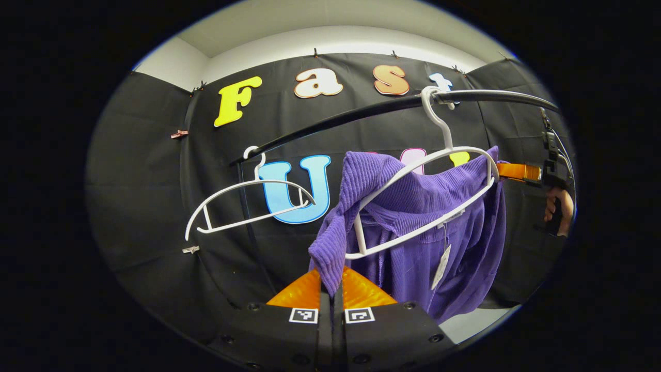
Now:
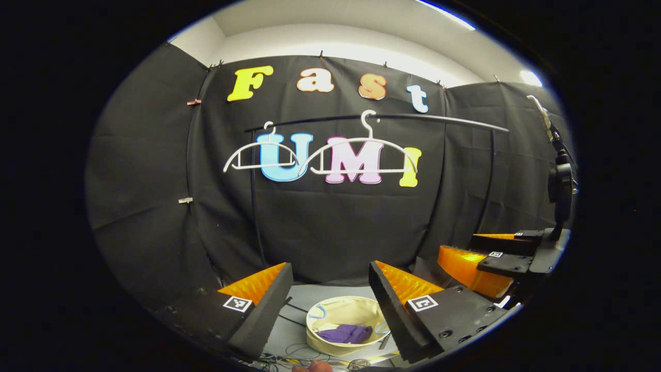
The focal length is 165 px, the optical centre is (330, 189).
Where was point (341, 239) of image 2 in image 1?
hidden
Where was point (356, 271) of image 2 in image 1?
hidden
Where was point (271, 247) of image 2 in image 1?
hidden
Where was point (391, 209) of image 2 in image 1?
hidden
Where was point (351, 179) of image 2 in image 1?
hidden
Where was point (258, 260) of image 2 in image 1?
hidden
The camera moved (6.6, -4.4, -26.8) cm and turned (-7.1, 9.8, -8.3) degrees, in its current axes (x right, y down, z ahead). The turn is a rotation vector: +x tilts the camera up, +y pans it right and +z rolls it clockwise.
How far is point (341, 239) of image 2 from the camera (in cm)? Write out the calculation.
Match in image 1: hidden, so can't triangulate
Depth ≈ 102.2 cm
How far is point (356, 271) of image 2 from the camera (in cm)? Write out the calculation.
Match in image 1: hidden, so can't triangulate
Depth ≈ 111.1 cm
